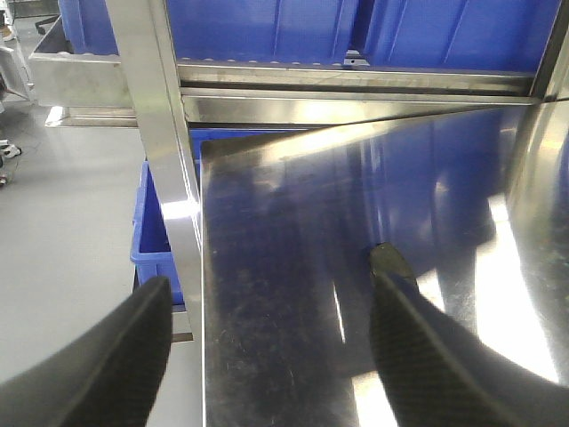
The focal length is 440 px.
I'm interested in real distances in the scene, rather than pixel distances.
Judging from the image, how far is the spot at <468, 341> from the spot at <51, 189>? about 2007 mm
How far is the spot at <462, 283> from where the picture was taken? about 414 mm
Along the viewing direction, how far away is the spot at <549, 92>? about 701 mm
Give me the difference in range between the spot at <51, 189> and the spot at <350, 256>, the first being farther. about 1398 mm
